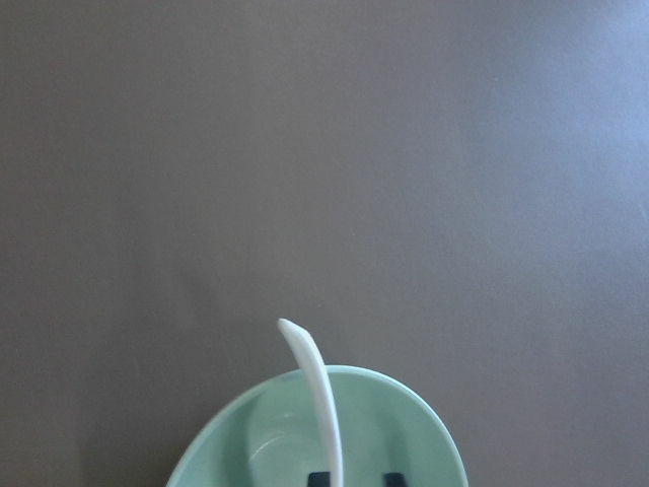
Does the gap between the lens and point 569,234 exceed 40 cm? no
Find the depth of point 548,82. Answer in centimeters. The estimated depth of point 548,82 from the camera is 33.4 cm.
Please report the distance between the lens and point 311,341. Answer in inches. Point 311,341 is at a depth of 9.8 in.
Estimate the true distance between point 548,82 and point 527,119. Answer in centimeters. In the real scene, point 548,82 and point 527,119 are separated by 3.7 cm, point to point.
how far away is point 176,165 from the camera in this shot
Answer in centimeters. Along the camera's viewing axis, point 176,165 is 23.7 cm out.
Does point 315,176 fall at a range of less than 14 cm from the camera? no
